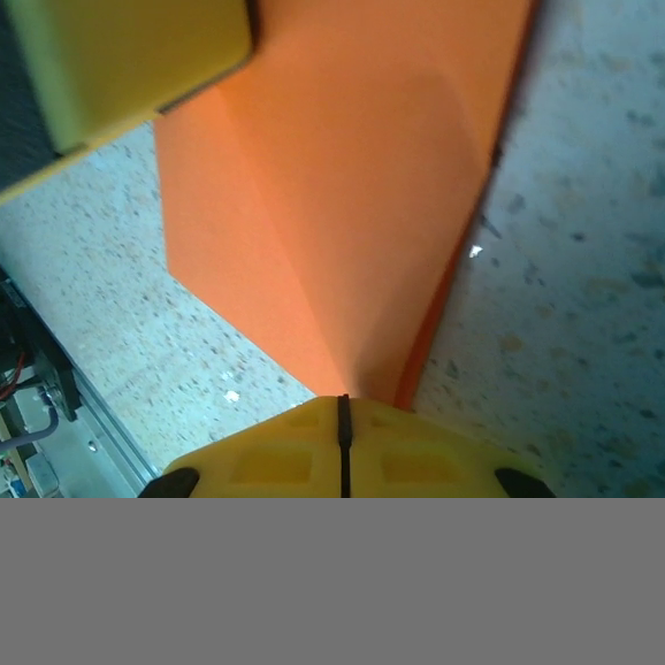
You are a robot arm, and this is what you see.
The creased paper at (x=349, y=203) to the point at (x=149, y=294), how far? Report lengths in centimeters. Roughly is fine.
12
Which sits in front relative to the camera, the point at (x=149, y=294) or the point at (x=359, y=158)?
point at (x=359, y=158)
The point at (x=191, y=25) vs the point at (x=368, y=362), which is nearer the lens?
point at (x=191, y=25)
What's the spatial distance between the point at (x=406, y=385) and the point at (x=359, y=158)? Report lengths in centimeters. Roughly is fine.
5
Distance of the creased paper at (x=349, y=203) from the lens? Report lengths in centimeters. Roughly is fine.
8
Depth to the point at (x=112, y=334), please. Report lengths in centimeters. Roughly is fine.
22
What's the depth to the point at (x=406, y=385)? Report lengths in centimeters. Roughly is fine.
9
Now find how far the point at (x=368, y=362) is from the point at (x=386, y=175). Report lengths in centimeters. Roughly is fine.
4
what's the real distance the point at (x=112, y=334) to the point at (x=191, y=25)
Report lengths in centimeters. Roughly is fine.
19
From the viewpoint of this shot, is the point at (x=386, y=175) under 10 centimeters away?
yes
